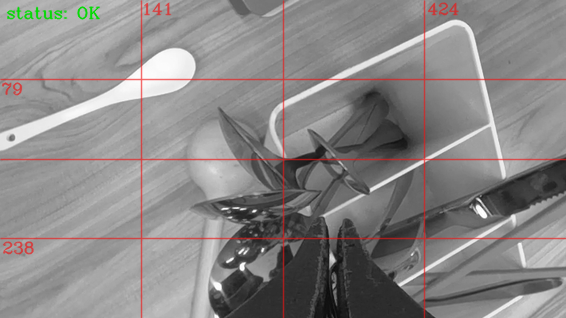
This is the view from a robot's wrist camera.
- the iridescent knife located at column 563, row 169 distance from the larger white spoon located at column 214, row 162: 18.6 cm
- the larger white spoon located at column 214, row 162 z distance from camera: 30.6 cm
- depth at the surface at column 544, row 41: 36.0 cm
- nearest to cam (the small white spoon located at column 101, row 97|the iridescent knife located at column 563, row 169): The iridescent knife
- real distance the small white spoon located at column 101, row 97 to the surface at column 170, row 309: 13.6 cm
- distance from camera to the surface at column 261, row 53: 34.1 cm
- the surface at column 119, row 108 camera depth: 33.0 cm
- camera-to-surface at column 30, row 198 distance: 32.2 cm
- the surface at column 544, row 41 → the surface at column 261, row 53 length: 20.5 cm
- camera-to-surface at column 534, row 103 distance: 35.6 cm
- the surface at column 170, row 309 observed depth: 32.5 cm
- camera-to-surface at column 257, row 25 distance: 34.2 cm
